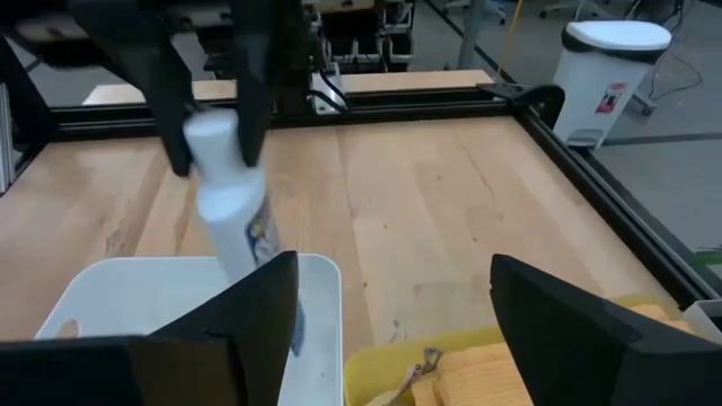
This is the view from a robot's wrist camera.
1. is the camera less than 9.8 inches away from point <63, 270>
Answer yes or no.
no
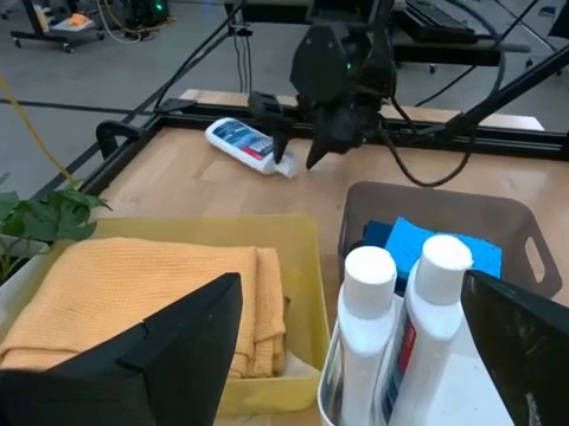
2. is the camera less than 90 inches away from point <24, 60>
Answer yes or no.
no
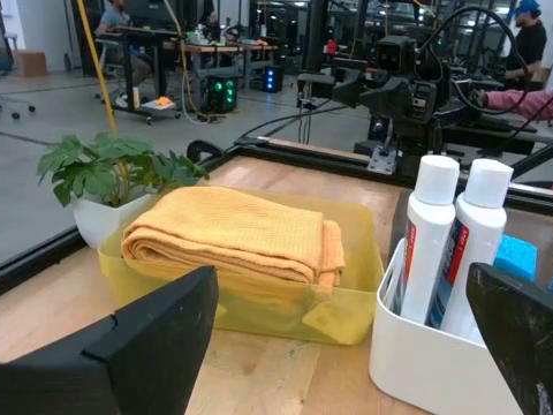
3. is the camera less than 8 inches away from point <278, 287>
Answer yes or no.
no
